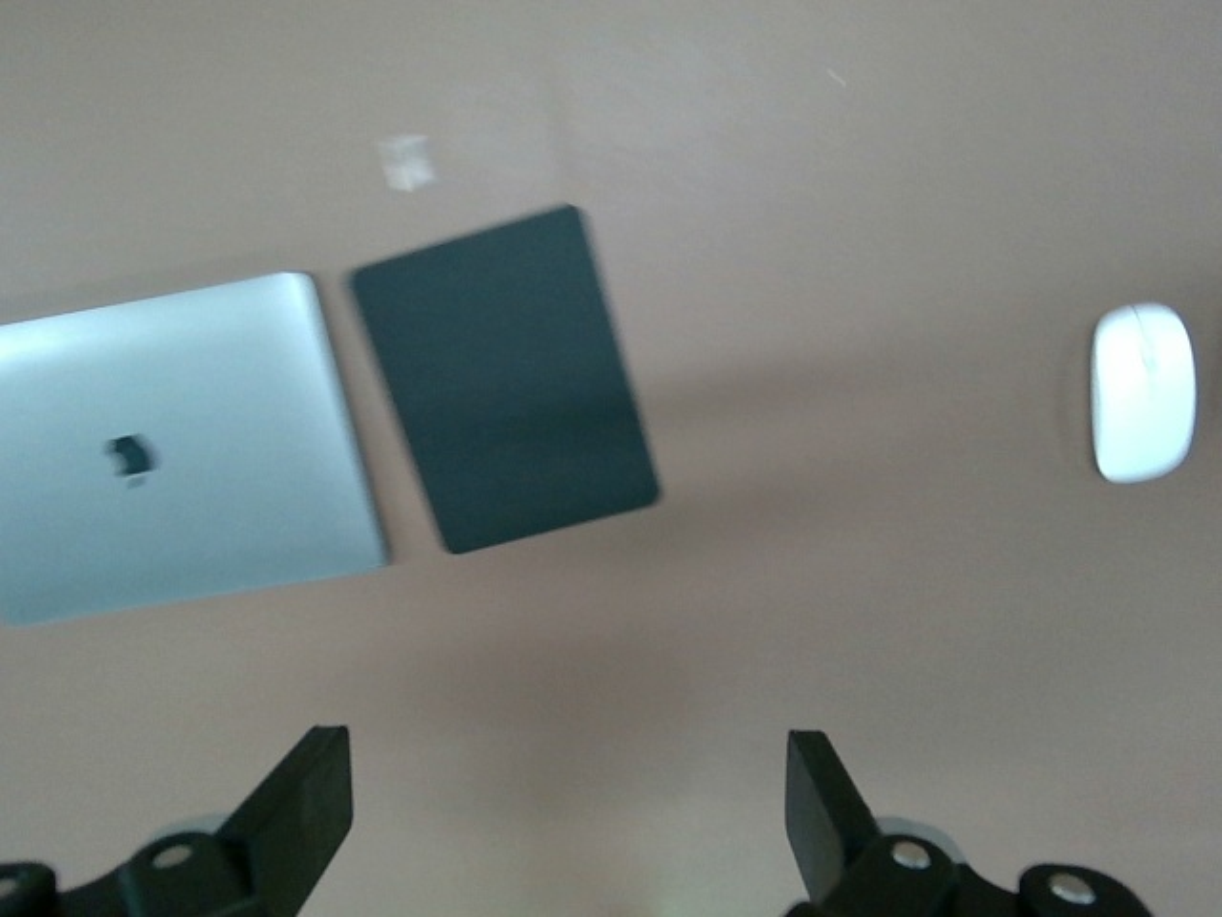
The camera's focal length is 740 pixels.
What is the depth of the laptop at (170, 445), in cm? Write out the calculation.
Physical size ~ 21.2 cm
Opposite edges: (148, 301), (194, 596)
Size in the image = sqrt((194 - 148)**2 + (596 - 301)**2) = 299 px
Distance from the camera = focal length * physical size / size in the image = 740 * 21.2 / 299 = 52.5 cm
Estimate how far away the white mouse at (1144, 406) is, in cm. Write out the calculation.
Physical size ~ 12.0 cm
Opposite edges: (1144, 304), (1144, 480)
Size in the image = 480 - 304 = 176 px
Distance from the camera = focal length * physical size / size in the image = 740 * 12.0 / 176 = 50.5 cm
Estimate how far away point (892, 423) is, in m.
0.499
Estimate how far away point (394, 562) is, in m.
0.539
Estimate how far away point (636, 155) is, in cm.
45.5
